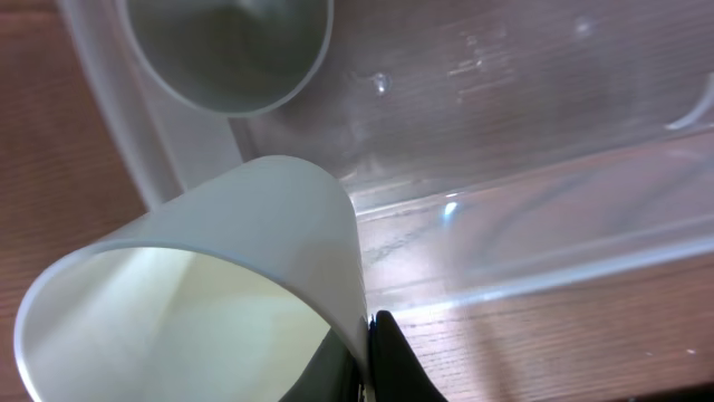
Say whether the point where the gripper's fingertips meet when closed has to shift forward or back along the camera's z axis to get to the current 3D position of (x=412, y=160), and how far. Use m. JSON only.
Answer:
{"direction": "forward", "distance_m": 0.132}

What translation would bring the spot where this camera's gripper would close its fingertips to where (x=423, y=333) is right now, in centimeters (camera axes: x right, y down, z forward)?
(4.5, 6.3, 17.6)

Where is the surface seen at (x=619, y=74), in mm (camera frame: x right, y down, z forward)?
(149, -76, 210)

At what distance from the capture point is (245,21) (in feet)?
0.66

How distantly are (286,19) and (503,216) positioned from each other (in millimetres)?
179

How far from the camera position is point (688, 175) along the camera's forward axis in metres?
0.23

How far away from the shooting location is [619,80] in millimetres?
211

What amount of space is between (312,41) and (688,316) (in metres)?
0.33

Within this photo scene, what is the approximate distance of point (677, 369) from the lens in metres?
0.28

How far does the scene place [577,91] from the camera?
0.21m

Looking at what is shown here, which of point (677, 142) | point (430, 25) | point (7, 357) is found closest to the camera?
point (430, 25)

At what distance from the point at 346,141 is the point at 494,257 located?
0.13 meters

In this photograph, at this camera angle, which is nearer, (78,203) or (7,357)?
(78,203)

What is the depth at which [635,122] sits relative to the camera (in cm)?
21.9

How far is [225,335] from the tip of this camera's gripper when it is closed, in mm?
67

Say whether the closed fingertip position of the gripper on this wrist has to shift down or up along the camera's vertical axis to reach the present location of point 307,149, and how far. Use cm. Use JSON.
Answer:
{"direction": "up", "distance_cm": 6.7}

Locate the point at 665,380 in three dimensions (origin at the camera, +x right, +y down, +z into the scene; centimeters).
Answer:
(23.9, 14.0, 28.4)

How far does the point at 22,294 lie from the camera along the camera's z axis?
263 mm

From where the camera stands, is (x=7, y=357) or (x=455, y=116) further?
(x=7, y=357)

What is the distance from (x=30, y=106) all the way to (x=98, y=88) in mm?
45

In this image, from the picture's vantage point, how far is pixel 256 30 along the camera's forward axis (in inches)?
7.94

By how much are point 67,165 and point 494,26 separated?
0.901ft

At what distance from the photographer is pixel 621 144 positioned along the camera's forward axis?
0.22m

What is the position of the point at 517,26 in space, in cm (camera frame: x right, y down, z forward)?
(8.6, -9.9, 20.2)

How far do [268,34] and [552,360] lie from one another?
11.94 inches

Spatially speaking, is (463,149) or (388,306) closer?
(463,149)

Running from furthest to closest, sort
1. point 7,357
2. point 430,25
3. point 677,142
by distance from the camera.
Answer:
point 7,357 → point 677,142 → point 430,25
